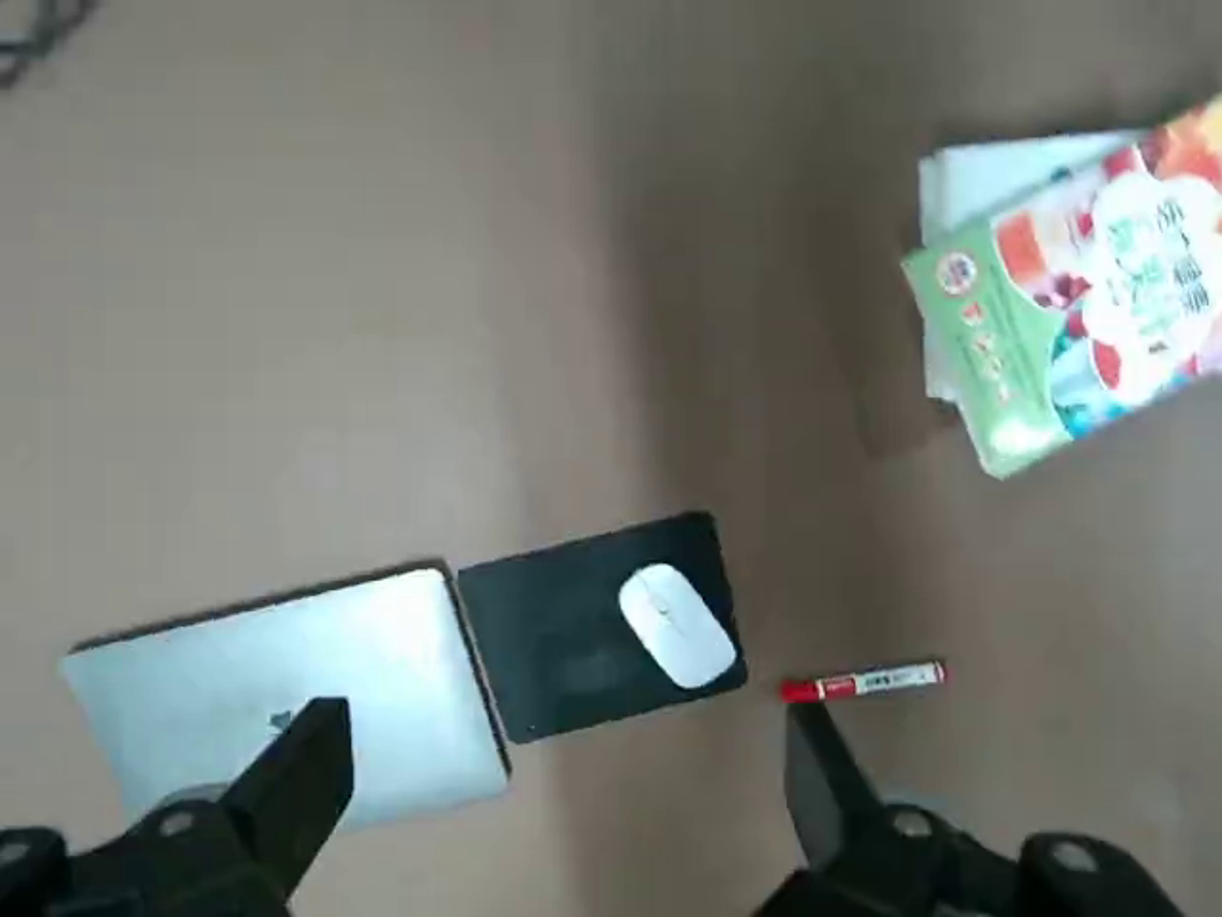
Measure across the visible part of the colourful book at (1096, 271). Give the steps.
True span ≈ 17.3 cm
Opposite edges: (1052, 182), (1158, 396)
Span in the image = √((1158 - 1052)² + (396 - 182)²) = 239 px
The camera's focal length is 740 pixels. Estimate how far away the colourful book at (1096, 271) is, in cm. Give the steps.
Depth = focal length × true span / span in the image = 740 × 17.3 / 239 = 53.6 cm
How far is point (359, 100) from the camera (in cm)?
49.7
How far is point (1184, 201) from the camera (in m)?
0.507
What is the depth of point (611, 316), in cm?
54.3
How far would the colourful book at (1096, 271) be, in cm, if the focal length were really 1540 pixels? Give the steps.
Depth = focal length × true span / span in the image = 1540 × 17.3 / 239 = 111.5 cm
